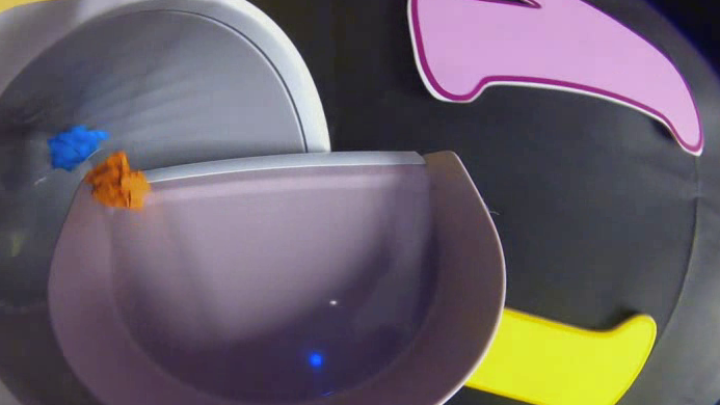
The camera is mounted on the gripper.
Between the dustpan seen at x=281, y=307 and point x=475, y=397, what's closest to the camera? the dustpan seen at x=281, y=307
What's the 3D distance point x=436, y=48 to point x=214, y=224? about 39.1cm
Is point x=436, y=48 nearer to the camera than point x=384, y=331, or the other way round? point x=384, y=331
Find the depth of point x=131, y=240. about 13.3cm
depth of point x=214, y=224 about 14.5cm
